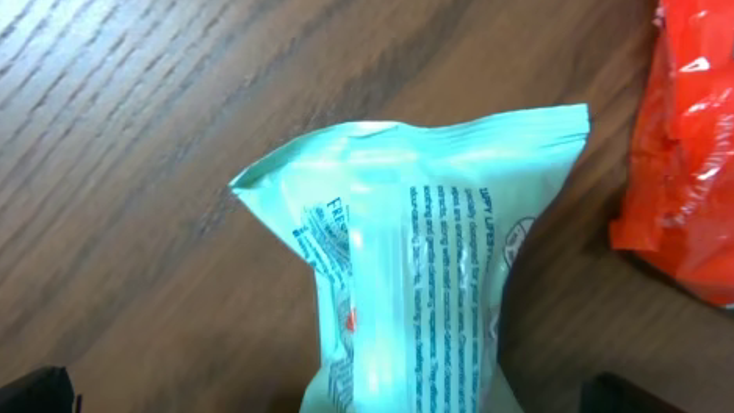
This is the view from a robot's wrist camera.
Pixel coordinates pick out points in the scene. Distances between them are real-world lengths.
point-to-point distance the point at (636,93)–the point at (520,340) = 3 inches
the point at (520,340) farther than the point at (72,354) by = 1 inch
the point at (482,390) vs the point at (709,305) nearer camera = the point at (482,390)
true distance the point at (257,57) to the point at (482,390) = 4 inches
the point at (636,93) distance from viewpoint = 6 inches
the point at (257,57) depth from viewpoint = 6 inches
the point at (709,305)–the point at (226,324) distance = 6 inches
